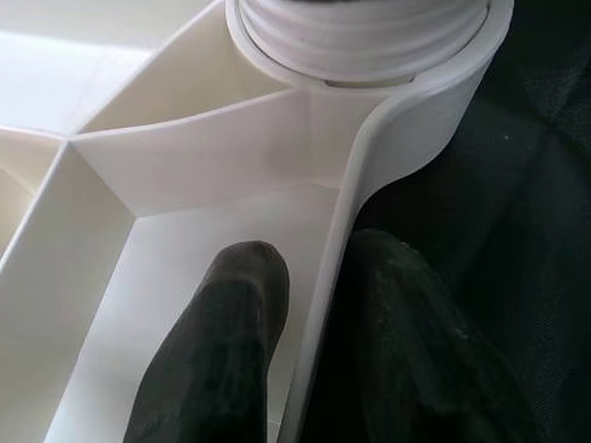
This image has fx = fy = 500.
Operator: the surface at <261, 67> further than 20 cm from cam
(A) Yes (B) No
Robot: B
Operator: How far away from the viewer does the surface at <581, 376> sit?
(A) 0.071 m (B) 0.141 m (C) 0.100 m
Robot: C
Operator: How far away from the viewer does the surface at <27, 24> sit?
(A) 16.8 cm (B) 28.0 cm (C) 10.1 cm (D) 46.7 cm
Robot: A
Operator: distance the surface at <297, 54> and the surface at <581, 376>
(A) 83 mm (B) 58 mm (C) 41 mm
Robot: A
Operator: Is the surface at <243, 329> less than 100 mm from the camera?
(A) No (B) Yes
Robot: B
